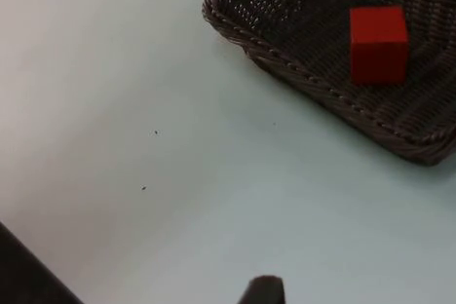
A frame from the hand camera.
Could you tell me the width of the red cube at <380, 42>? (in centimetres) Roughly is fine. about 5 cm
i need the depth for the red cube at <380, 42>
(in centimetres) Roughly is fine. about 51 cm
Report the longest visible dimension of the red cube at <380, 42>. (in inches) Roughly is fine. about 3 in
